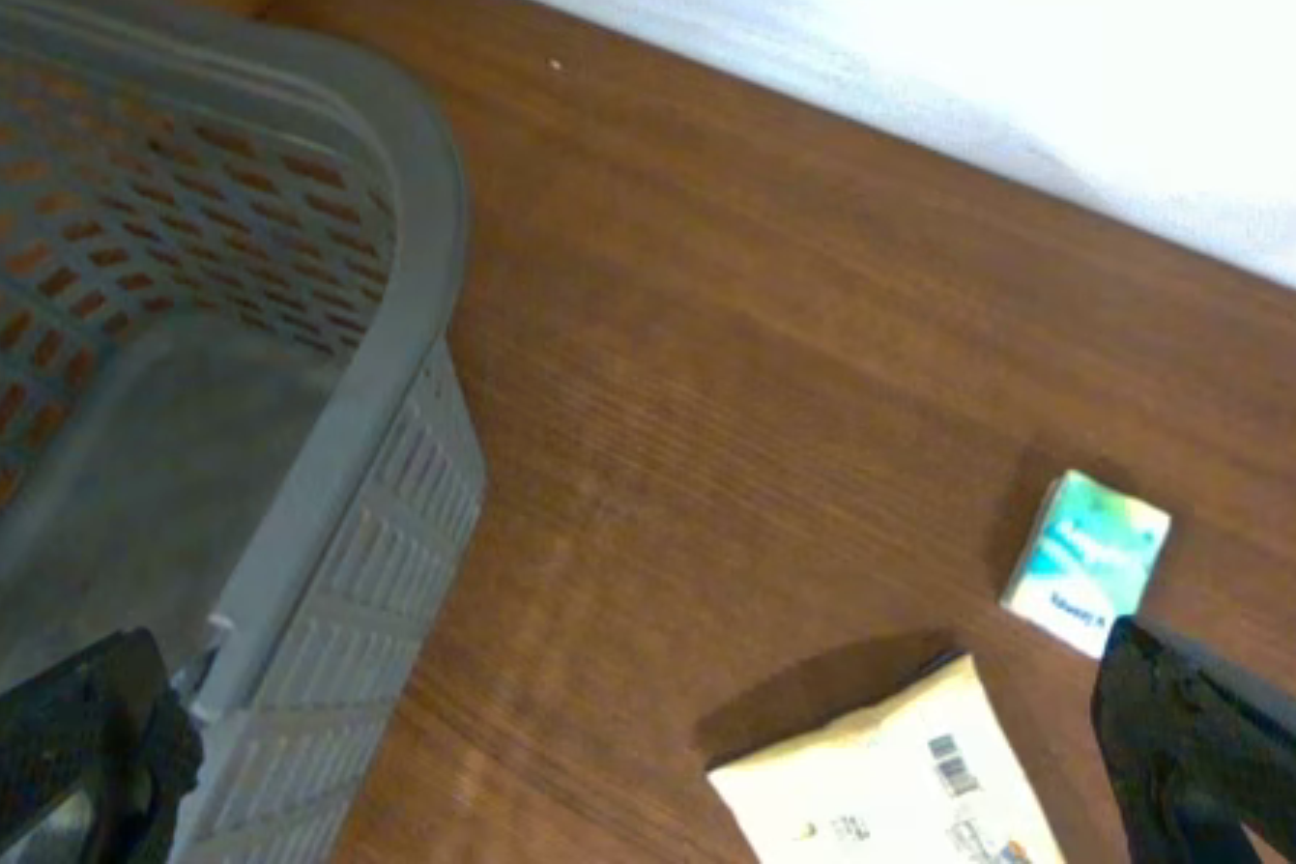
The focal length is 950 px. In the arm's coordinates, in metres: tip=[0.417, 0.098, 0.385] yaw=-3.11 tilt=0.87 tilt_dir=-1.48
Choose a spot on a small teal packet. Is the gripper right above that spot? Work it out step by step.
Small teal packet: at (1097, 534)
Going straight down, the gripper lands at: (686, 736)
Error right in the picture ~ 0.201 m
Error up in the picture ~ 0.093 m
Picture right, in the arm's axes = (cos(yaw), sin(yaw)) = (cos(-3.11), sin(-3.11)) = (-1.000, -0.032)
Picture up, in the arm's axes = (-sin(yaw), cos(yaw)) = (0.032, -1.000)
Move = error right * picture right + error up * picture up = 0.201 * (-1.000, -0.032) + 0.093 * (0.032, -1.000) = (-0.198, -0.099) m
Target = tip + move = (0.417, 0.098) + (-0.198, -0.099) = (0.219, -0.001) m
Distance to move = sqrt((-0.198)**2 + (-0.099)**2) = 0.221 m
Lined up (within 0.02 m)? 0.221 >= 0.02, so no
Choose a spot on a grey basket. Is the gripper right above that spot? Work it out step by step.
Grey basket: at (88, 198)
Going straight down, the gripper lands at: (686, 736)
Error right in the picture ~ -0.272 m
Error up in the picture ~ 0.224 m
Picture right, in the arm's axes = (cos(yaw), sin(yaw)) = (cos(-3.11), sin(-3.11)) = (-1.000, -0.032)
Picture up, in the arm's axes = (-sin(yaw), cos(yaw)) = (0.032, -1.000)
Move = error right * picture right + error up * picture up = -0.272 * (-1.000, -0.032) + 0.224 * (0.032, -1.000) = (0.279, -0.215) m
Target = tip + move = (0.417, 0.098) + (0.279, -0.215) = (0.696, -0.117) m
Distance to move = sqrt(0.279**2 + (-0.215)**2) = 0.352 m
Lined up (within 0.02 m)? 0.352 >= 0.02, so no
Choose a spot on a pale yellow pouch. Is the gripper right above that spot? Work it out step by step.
Pale yellow pouch: at (900, 787)
Going straight down, the gripper lands at: (686, 736)
Error right in the picture ~ 0.095 m
Error up in the picture ~ -0.021 m
Picture right, in the arm's axes = (cos(yaw), sin(yaw)) = (cos(-3.11), sin(-3.11)) = (-1.000, -0.032)
Picture up, in the arm's axes = (-sin(yaw), cos(yaw)) = (0.032, -1.000)
Move = error right * picture right + error up * picture up = 0.095 * (-1.000, -0.032) + (-0.021) * (0.032, -1.000) = (-0.096, 0.018) m
Target = tip + move = (0.417, 0.098) + (-0.096, 0.018) = (0.321, 0.116) m
Distance to move = sqrt((-0.096)**2 + 0.018**2) = 0.098 m
Lined up (within 0.02 m)? 0.098 >= 0.02, so no
